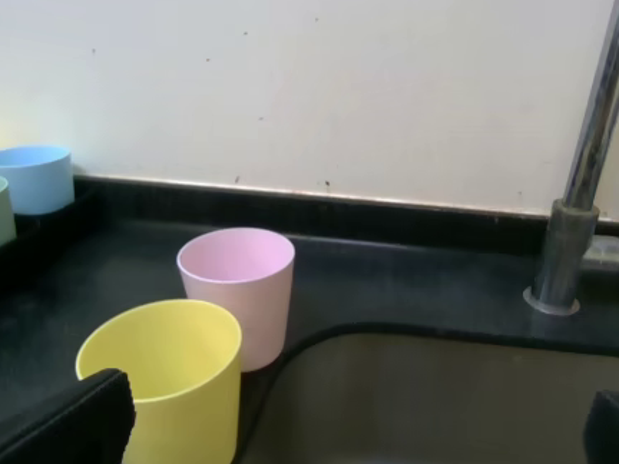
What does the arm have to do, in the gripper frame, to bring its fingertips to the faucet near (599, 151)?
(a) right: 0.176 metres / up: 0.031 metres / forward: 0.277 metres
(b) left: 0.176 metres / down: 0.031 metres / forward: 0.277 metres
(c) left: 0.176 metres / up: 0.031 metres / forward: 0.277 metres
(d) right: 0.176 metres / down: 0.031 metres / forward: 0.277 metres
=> d
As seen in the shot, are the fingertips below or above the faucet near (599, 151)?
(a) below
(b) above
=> a
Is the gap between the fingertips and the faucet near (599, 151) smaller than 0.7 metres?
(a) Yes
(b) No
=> a
